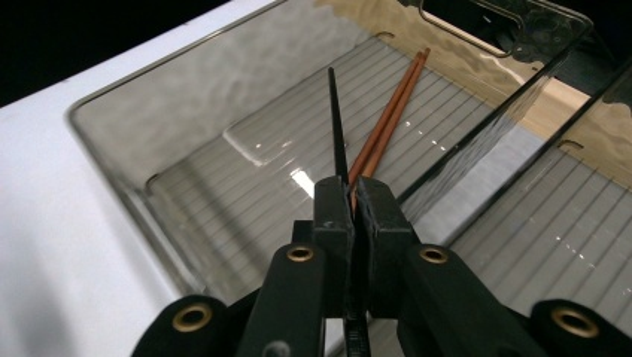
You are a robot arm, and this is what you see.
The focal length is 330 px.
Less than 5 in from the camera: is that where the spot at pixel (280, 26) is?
No.
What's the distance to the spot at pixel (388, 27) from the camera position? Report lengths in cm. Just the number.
29.7
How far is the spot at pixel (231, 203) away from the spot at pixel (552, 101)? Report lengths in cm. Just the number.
25.0
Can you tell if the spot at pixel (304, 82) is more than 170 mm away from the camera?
Yes.
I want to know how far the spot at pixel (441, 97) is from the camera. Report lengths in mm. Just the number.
260
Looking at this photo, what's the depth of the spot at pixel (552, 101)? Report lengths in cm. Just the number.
24.5
